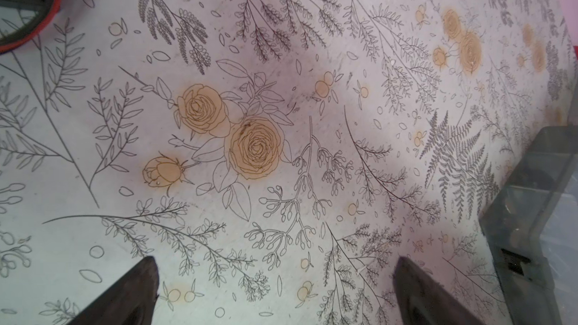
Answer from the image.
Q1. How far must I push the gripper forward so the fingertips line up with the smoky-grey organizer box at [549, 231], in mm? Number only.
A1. 110

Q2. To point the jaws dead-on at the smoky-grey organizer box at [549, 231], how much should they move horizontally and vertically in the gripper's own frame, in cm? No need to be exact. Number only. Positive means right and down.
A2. [28, 10]

